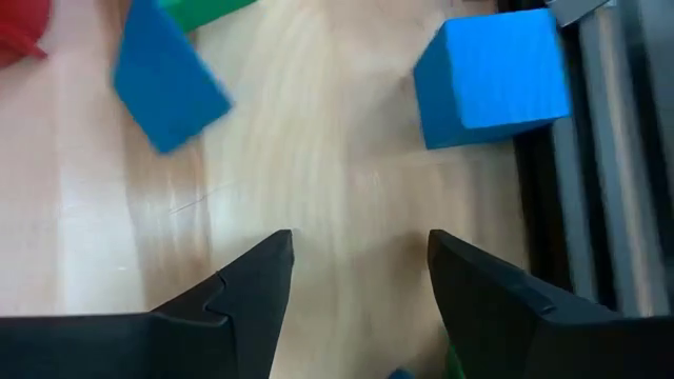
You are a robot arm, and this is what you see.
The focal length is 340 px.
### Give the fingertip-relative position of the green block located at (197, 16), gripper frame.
5.6 centimeters to the left, 7.0 centimeters up, 2.7 centimeters forward

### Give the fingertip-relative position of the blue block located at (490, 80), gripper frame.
3.0 centimeters to the right, 5.1 centimeters up, 0.3 centimeters back

